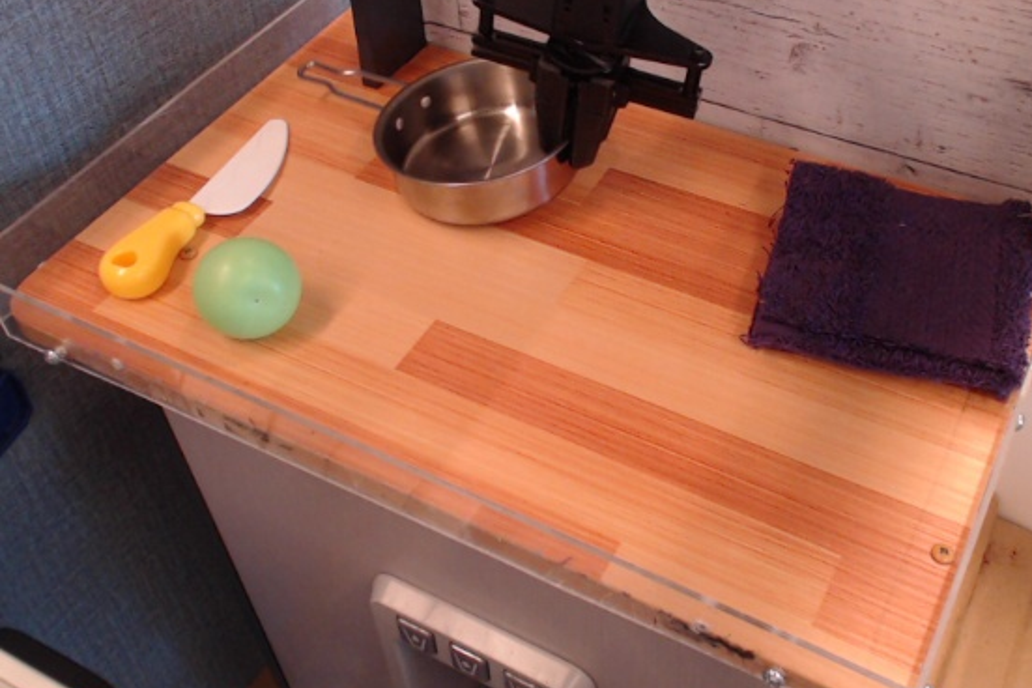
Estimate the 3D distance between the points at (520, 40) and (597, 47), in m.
0.04
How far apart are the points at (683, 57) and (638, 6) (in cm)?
3.2
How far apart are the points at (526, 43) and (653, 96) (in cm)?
6.0
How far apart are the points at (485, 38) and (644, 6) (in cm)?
7.0
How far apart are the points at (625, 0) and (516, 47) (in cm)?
6.0
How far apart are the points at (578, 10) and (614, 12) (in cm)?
1.5
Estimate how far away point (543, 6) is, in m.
0.48
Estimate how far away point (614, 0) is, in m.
0.45
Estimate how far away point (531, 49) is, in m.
0.49
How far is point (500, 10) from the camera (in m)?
0.47
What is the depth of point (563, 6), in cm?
45.8
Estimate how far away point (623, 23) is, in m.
0.46
